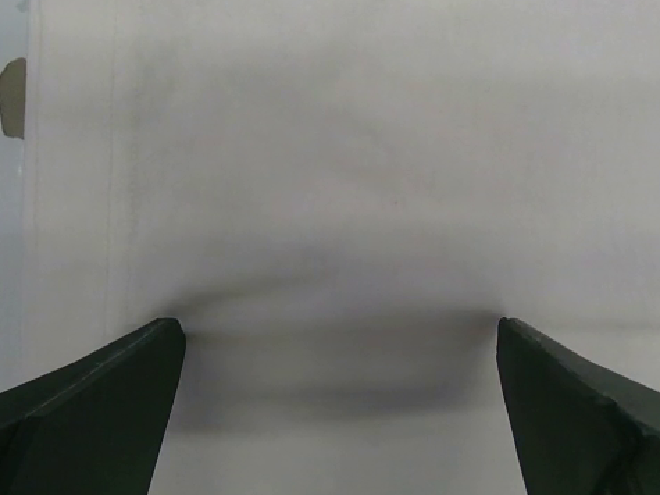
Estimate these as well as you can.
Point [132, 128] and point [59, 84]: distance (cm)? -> Straight line: 2.1 cm.
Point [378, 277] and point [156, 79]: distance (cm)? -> Straight line: 7.9 cm.
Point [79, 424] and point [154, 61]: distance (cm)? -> Straight line: 9.1 cm.
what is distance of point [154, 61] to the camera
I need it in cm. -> That's 14.3 cm.
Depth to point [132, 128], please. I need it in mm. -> About 145 mm.
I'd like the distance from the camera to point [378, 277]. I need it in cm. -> 15.4 cm.
